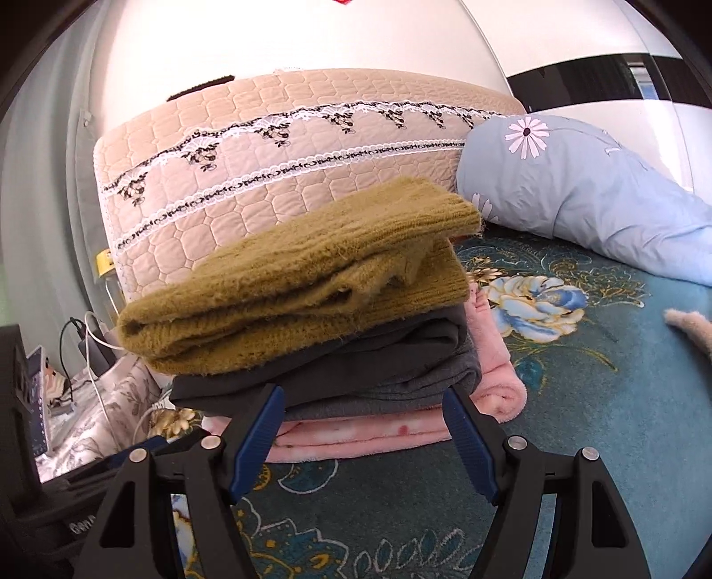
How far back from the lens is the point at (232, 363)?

About 17.7 cm

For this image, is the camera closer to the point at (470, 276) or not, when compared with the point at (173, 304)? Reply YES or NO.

NO

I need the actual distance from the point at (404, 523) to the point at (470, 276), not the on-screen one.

About 45.8 cm

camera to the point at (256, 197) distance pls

About 48.0 cm

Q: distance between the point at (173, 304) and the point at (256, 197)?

About 40.6 cm

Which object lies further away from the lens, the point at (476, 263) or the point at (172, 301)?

The point at (476, 263)

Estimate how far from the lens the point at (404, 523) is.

About 14.0 cm

